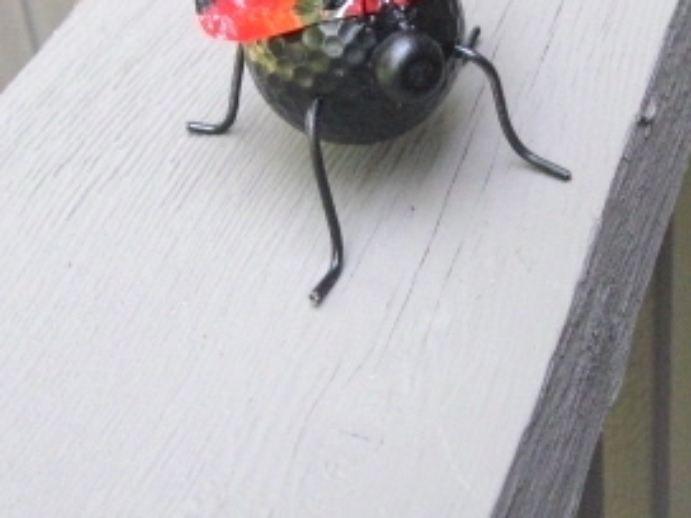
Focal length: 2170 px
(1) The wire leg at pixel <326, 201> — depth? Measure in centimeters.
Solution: 42.2cm.
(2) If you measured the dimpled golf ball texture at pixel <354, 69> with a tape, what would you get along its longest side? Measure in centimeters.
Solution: 4.1cm.
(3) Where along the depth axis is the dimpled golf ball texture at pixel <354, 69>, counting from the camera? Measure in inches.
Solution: 17.0in.
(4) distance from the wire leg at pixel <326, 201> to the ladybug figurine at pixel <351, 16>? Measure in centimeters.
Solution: 4.1cm.
